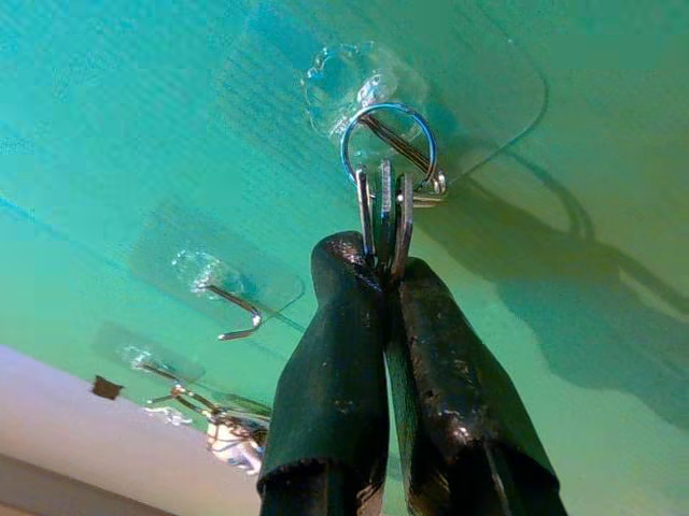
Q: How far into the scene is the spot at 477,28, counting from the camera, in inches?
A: 3.1 in
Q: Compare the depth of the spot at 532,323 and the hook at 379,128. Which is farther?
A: the spot at 532,323
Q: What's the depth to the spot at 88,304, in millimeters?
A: 202 mm
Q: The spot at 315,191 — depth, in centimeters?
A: 11.7 cm
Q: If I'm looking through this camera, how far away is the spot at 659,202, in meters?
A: 0.096 m
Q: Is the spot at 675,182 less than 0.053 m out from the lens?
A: no
